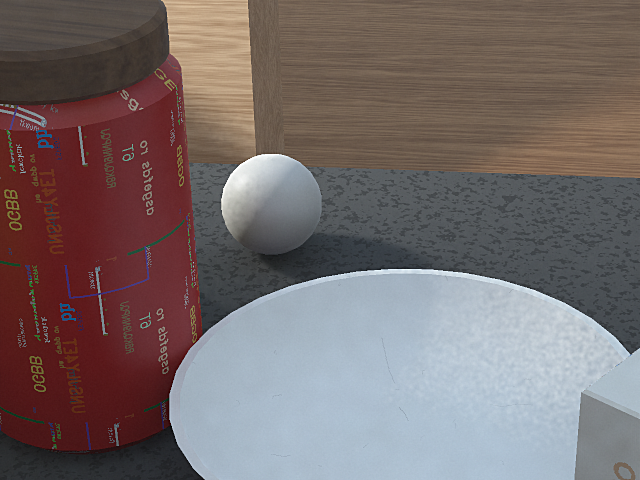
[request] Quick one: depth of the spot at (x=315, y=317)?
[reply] 0.447 m
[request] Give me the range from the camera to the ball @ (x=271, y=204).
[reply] 0.499 m
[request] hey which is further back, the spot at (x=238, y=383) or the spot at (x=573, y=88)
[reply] The spot at (x=573, y=88)
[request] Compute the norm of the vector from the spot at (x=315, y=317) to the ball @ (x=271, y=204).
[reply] 0.066 m
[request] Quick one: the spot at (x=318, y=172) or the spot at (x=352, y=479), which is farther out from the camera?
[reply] The spot at (x=318, y=172)
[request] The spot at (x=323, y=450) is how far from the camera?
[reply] 0.410 m
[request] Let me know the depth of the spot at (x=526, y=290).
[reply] 0.442 m
